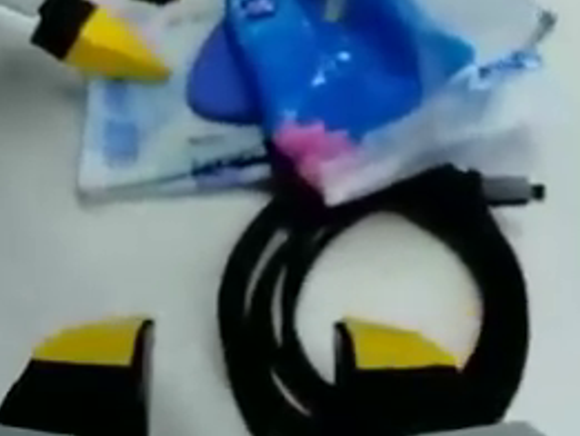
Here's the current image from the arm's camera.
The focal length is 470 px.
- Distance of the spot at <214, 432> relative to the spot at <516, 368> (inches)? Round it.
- 4 in
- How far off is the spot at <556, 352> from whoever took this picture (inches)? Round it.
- 6 in
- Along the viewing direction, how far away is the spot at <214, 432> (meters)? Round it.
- 0.15 m
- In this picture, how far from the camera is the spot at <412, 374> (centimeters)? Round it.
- 9 cm
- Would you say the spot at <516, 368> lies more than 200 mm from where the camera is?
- no
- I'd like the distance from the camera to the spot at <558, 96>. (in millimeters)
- 186 mm
